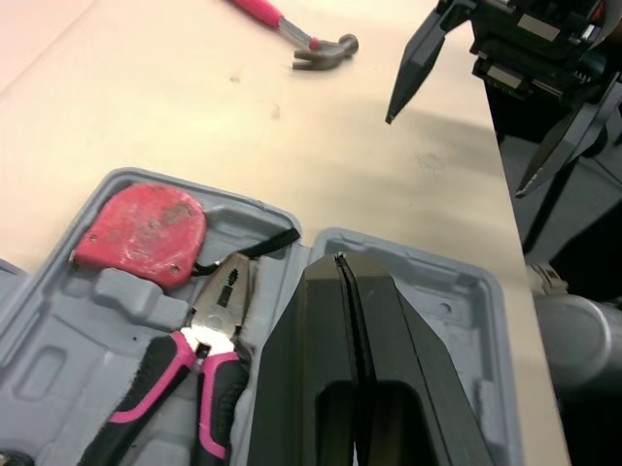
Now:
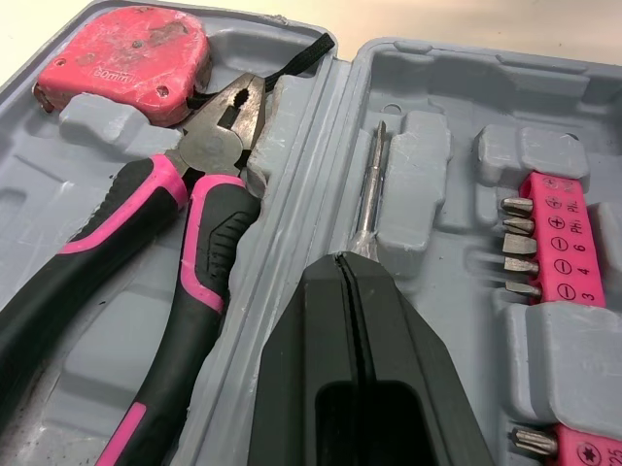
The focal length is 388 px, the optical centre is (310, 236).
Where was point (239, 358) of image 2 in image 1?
out of view
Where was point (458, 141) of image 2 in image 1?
hidden
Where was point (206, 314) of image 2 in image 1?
[217, 462]
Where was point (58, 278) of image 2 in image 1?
[117, 441]
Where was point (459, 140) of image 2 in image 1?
hidden
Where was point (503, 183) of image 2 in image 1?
hidden
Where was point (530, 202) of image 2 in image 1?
hidden
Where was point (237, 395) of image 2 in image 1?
out of view
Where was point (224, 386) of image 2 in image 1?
out of view
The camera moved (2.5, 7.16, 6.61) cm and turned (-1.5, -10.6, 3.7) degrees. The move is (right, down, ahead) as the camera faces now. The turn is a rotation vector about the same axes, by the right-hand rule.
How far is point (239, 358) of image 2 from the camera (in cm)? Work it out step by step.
Match in image 1: out of view, so can't triangulate
Depth by eye ~ 9.6 cm
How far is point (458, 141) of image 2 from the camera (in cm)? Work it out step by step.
Match in image 1: hidden, so can't triangulate
Depth by eye ~ 14.7 cm
